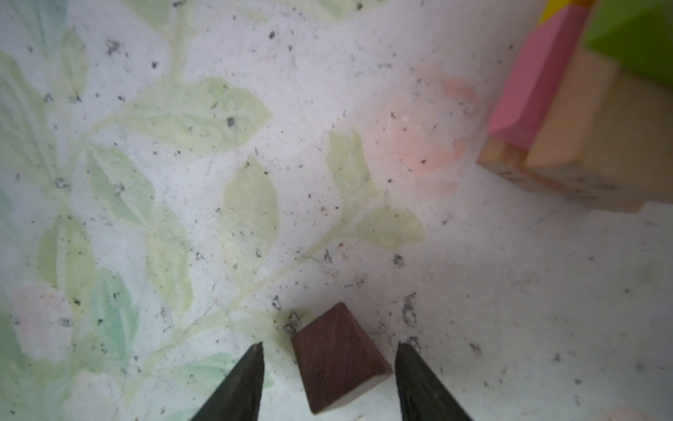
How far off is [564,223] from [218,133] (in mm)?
141

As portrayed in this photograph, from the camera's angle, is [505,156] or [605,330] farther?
[605,330]

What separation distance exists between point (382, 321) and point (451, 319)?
2.9 cm

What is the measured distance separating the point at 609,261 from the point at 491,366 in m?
0.061

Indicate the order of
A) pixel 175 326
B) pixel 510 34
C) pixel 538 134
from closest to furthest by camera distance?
pixel 538 134 → pixel 510 34 → pixel 175 326

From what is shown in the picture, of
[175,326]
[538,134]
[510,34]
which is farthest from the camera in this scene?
[175,326]

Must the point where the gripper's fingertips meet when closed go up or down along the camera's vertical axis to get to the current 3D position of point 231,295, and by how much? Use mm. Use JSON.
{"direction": "up", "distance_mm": 20}

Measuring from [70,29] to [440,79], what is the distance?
0.466 ft

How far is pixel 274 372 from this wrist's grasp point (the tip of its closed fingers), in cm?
3.3

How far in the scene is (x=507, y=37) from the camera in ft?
0.276

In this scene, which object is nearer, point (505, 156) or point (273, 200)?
point (505, 156)

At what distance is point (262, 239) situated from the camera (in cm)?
10.0

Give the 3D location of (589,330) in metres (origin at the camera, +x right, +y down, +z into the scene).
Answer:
(0.110, 0.042, 0.099)

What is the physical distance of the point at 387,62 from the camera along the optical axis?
0.087m

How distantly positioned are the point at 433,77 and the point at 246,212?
0.088 m

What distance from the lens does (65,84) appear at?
94 mm

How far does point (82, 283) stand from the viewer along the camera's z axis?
0.354 feet

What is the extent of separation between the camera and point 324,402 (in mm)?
89

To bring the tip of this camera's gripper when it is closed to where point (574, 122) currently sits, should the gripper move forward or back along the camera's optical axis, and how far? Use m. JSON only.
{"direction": "back", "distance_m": 0.042}

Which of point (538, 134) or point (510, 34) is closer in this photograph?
point (538, 134)

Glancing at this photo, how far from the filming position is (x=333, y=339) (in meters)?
0.097

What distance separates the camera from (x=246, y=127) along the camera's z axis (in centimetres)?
9.3

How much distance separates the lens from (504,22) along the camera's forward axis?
0.274ft

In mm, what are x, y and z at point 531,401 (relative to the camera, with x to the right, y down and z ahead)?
(91, 75, 106)

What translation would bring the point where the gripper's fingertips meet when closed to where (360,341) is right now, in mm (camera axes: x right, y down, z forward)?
(13, -7, -3)

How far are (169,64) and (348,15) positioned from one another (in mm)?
70

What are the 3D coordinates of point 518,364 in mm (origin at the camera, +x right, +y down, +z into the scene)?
(83, 58, 103)
